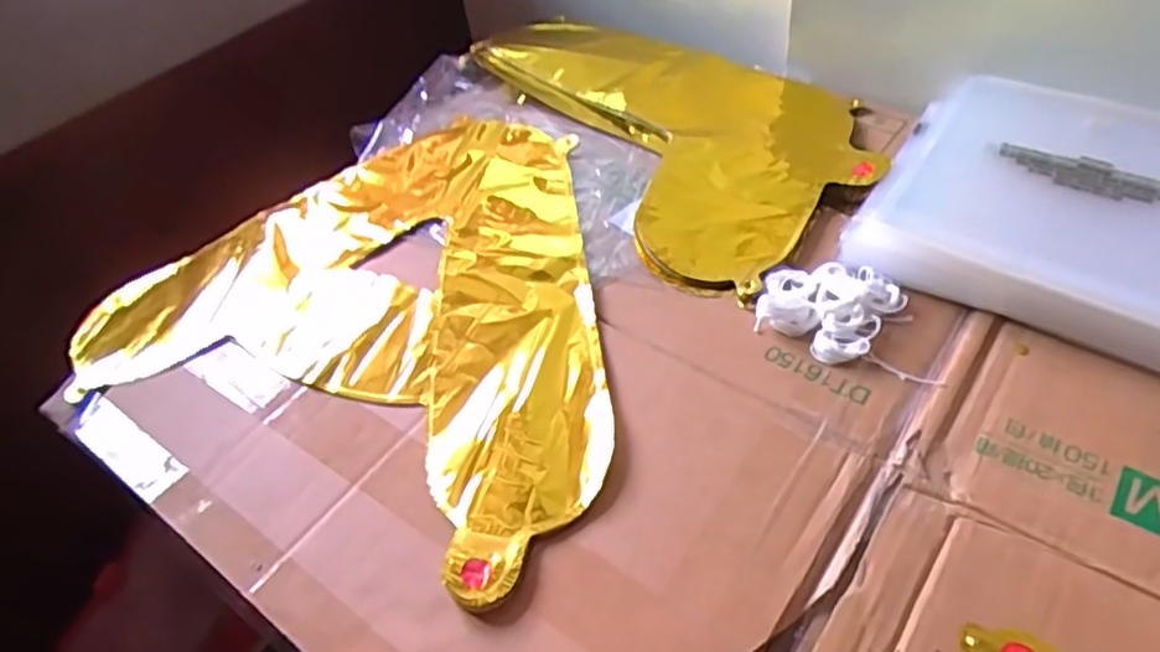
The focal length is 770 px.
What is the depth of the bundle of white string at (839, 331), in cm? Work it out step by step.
Opposite edges: (765, 276), (942, 384)
True size ≈ 12.7 cm
Size in pixels = √((942 - 765)² + (384 - 276)²) = 207 px
Distance = focal length · true size / size in pixels = 770 · 12.7 / 207 = 47.2 cm
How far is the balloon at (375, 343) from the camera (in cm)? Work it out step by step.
Opposite edges: (66, 387), (608, 384)
True size ≈ 38.1 cm
Size in pixels = √((608 - 66)² + (387 - 384)²) = 542 px
Distance = focal length · true size / size in pixels = 770 · 38.1 / 542 = 54.1 cm
